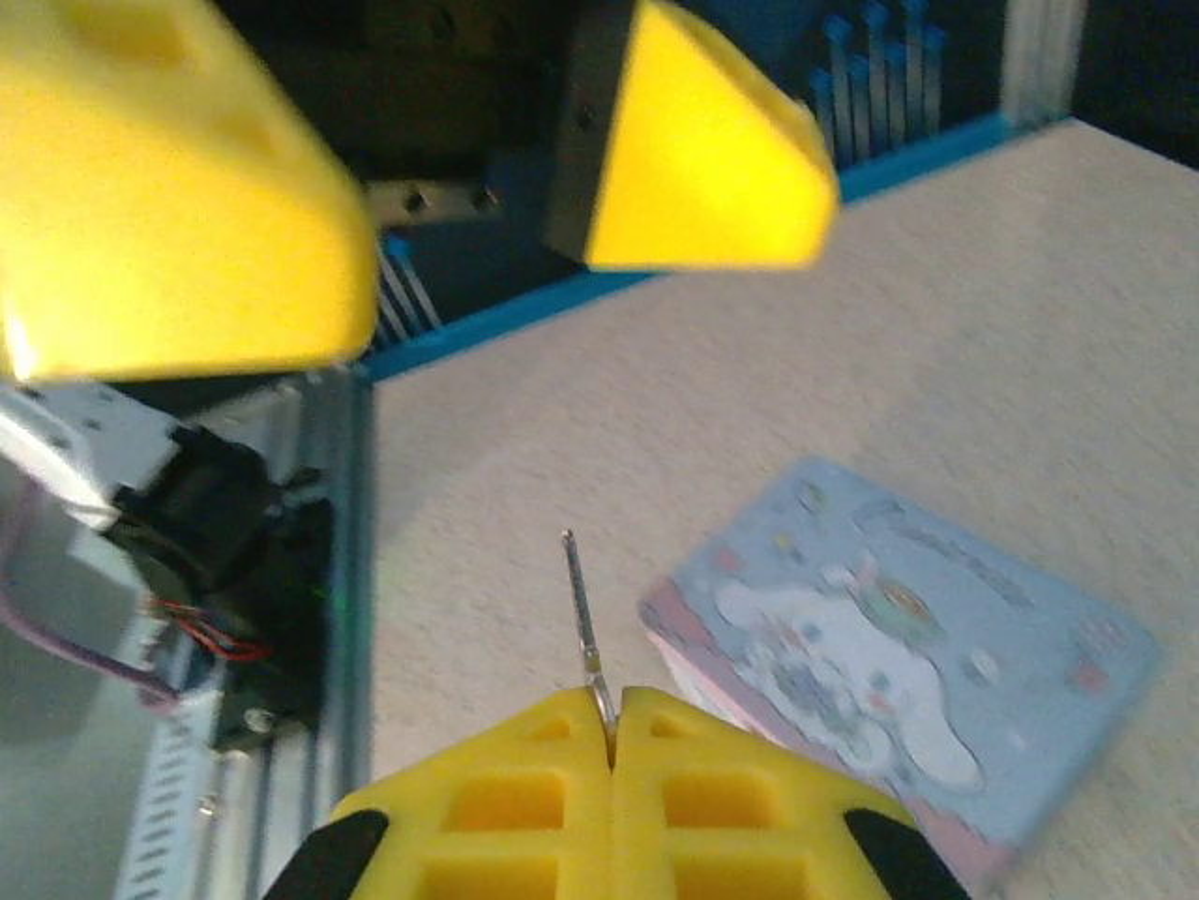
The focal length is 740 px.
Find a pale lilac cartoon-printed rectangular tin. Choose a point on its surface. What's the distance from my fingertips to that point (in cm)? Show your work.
Where the fingertips would meet: at (613, 730), depth ≈ 9.3 cm
Pale lilac cartoon-printed rectangular tin: at (843, 623), depth ≈ 31.5 cm
Forward = object depth - fingertip depth = 31.5 - 9.3 = 22.2 cm
Right of the fingertips ≈ 10.3 cm
Down from the fingertips ≈ 3.7 cm
Straight-line distance = √(forward² + right² + down²) = √(22.2² + 10.3² + 3.7²) = 24.8 cm
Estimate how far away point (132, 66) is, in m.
0.066
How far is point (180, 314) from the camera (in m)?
0.068
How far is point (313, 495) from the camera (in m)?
0.602
